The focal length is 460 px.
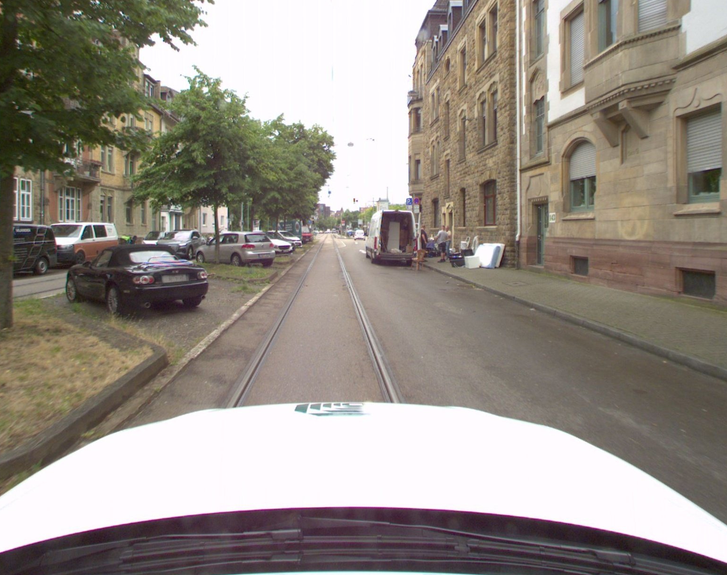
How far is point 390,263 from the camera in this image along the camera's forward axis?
22.3 meters

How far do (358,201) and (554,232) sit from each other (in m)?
54.7

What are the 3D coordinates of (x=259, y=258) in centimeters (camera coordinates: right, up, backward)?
(-421, 115, -1792)

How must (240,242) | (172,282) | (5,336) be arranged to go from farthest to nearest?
(240,242) → (172,282) → (5,336)

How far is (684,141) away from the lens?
9426 millimetres

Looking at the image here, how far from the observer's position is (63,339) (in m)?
5.24

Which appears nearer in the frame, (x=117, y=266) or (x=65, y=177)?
(x=65, y=177)

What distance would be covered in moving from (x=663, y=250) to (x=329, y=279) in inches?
344

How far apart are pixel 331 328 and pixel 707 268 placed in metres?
7.04

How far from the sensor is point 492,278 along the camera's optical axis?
49.8 feet

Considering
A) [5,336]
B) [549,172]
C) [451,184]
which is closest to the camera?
[5,336]

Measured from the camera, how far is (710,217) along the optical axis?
8.81 meters

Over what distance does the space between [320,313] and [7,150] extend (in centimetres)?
544

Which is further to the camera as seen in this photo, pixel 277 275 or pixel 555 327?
pixel 277 275

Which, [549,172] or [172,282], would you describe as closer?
[172,282]

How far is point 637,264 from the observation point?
10836 mm

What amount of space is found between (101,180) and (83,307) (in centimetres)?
2514

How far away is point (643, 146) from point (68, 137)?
11.2 m

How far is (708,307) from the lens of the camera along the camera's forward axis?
29.4ft

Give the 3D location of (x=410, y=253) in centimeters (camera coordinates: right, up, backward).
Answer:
(208, 164, -2152)

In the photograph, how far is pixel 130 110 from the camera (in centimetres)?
492

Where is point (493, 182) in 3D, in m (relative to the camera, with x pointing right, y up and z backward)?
(5.49, 4.49, -19.69)

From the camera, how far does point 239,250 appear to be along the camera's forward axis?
1773 cm
